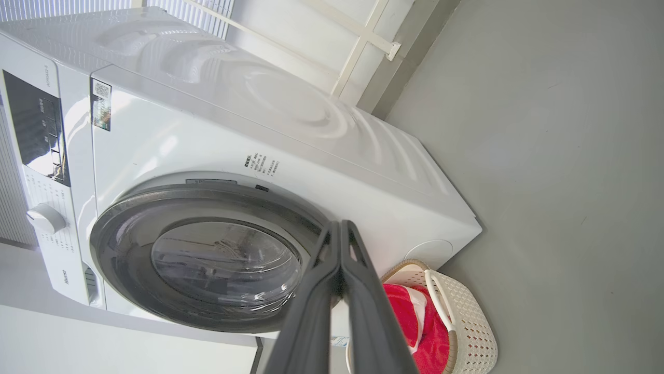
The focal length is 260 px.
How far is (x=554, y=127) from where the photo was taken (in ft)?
1.498

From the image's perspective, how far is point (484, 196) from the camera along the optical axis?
558 mm

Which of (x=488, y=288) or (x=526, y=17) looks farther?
(x=526, y=17)

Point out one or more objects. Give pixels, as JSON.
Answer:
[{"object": "control panel", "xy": [36, 134]}]

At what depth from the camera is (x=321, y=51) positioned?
3.636 feet

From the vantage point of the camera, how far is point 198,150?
36.5cm

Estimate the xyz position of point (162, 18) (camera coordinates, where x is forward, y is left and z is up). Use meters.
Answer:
(0.543, 0.368, 0.375)

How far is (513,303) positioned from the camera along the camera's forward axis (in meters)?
0.436

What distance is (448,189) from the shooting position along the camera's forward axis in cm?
55.9

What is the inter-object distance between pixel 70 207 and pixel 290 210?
37.6 cm

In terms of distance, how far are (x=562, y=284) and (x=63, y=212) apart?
82.1 cm

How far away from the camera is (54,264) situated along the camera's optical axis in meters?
0.492

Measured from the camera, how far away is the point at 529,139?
1.629ft

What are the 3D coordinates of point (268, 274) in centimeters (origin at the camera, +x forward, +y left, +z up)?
(59.6, 14.3, -20.1)

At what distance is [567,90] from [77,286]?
106.8cm

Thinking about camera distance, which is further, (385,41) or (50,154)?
(385,41)

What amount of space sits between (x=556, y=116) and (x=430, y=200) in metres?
0.285

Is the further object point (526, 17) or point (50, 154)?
point (526, 17)
